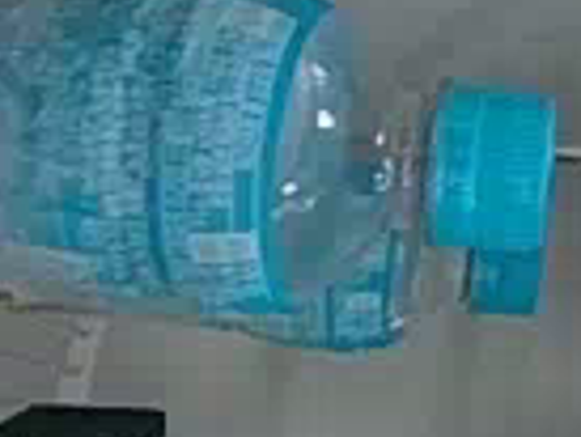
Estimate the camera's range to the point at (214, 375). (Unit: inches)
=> Depth: 19 in.
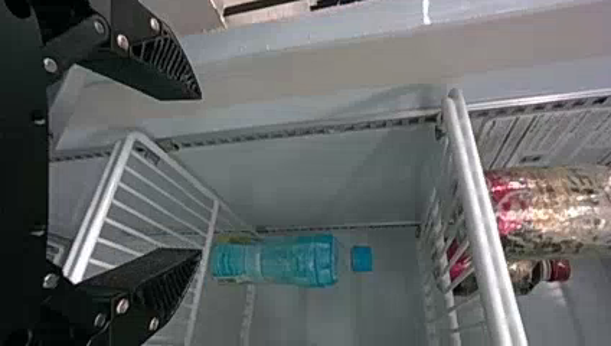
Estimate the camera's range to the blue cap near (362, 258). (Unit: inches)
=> Depth: 14 in.
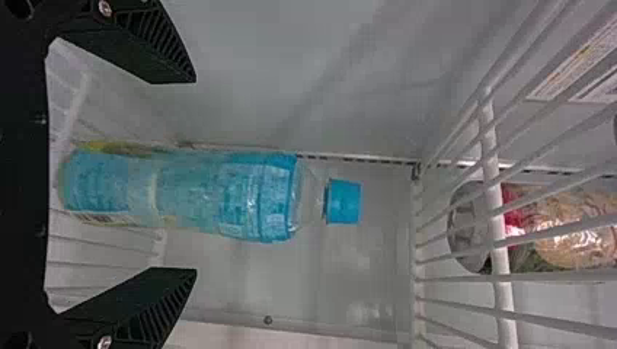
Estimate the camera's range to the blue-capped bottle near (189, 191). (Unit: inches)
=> Depth: 8 in.
